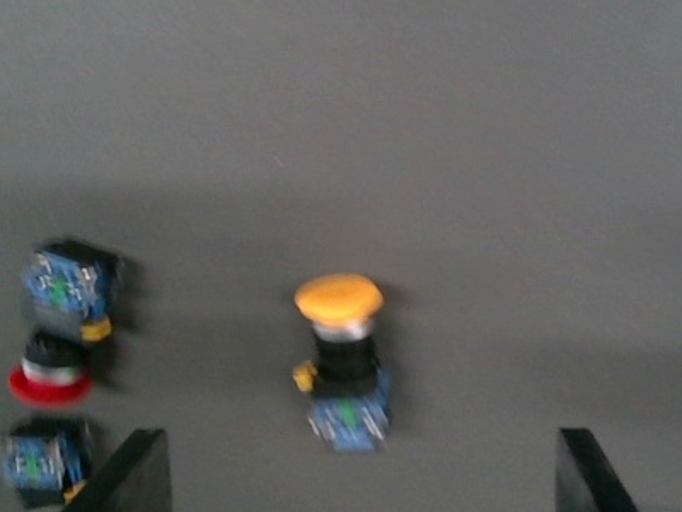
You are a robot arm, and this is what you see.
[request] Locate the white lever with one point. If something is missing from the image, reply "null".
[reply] null
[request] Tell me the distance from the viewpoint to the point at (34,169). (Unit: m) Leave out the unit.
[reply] 0.344
